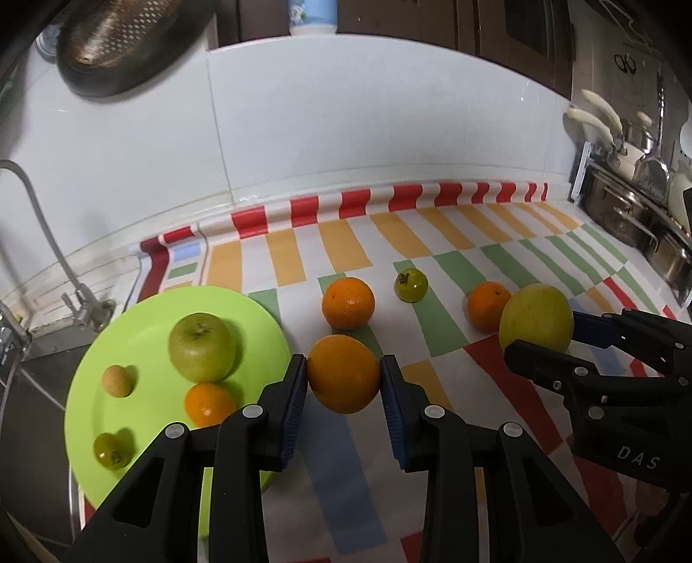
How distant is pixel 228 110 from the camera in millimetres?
228

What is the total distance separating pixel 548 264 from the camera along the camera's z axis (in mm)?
264

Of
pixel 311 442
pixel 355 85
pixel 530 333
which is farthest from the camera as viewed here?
pixel 355 85

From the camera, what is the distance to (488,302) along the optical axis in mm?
186

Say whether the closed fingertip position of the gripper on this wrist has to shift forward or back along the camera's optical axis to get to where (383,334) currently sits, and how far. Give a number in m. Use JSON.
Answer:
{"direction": "forward", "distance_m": 0.074}

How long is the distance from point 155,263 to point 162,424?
0.24 metres

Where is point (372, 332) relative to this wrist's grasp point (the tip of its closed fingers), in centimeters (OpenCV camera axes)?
(2.3, -0.5, 7.6)

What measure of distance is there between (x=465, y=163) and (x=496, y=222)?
108 millimetres

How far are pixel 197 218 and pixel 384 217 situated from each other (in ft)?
0.80

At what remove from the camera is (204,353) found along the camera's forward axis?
147 millimetres

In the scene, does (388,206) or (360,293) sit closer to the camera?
(360,293)

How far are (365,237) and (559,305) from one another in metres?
0.23

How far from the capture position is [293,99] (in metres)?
0.24

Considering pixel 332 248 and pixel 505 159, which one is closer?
pixel 332 248

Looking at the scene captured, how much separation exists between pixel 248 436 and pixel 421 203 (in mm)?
369

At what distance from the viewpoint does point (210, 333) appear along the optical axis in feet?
0.51

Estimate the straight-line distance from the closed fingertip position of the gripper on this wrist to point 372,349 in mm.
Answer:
69

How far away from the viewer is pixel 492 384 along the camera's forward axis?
0.17 metres

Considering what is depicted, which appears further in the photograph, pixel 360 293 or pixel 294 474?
pixel 360 293

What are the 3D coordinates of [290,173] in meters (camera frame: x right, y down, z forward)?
(-0.066, -0.152, 0.305)

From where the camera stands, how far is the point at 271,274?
265 mm

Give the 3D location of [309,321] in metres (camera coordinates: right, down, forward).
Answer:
(-0.027, 0.022, 0.219)

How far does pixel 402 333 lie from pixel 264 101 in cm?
28.5

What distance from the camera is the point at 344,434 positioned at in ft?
0.49

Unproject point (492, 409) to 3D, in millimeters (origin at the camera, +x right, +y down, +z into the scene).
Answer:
(104, 80, 150)

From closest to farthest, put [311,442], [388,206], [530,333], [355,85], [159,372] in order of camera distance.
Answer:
1. [530,333]
2. [311,442]
3. [159,372]
4. [355,85]
5. [388,206]

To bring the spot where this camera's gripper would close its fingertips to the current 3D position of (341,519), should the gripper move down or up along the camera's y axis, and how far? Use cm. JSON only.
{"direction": "down", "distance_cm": 9.0}
